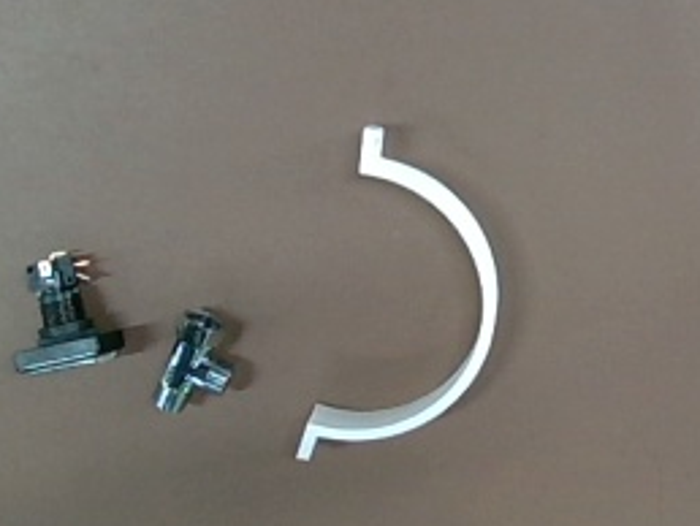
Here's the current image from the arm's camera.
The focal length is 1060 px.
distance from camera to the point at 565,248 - 58 centimeters.
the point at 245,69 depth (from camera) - 59 centimeters.
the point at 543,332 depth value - 60 centimeters.
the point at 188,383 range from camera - 63 centimeters.
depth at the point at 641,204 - 57 centimeters.
